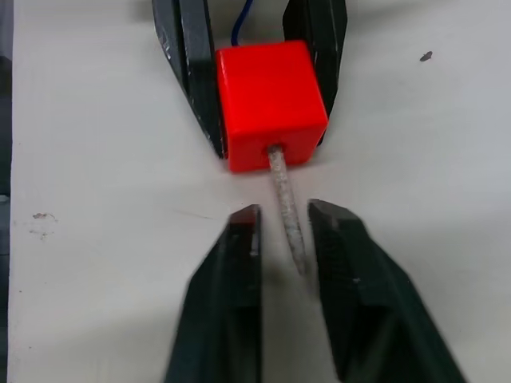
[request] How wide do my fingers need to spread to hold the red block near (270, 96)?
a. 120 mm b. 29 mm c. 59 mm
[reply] b
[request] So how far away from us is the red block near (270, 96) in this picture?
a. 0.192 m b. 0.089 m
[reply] b
